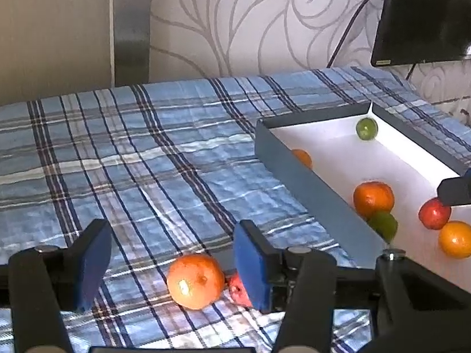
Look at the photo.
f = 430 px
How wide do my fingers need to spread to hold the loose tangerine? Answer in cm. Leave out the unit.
4
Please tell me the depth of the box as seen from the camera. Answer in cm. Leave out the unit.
35
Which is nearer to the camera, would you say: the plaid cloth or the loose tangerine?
loose tangerine
